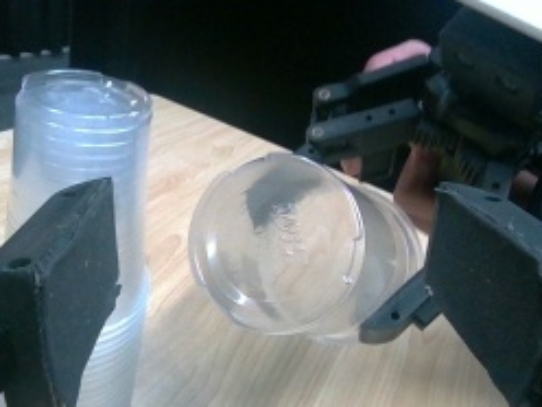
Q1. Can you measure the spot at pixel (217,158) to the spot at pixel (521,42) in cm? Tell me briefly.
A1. 43.0 cm

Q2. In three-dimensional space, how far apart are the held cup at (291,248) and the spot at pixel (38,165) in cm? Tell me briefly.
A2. Estimated: 10.0 cm.

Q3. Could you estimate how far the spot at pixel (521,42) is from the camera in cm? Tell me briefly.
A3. That's 17.8 cm.

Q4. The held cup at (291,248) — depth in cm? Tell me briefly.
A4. About 12.9 cm from the camera.

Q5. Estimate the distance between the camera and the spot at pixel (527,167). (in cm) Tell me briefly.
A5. That's 20.6 cm.

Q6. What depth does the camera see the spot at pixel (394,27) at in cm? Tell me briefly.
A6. That's 102.7 cm.

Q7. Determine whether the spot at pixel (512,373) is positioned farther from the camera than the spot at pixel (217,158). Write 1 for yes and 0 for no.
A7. 0

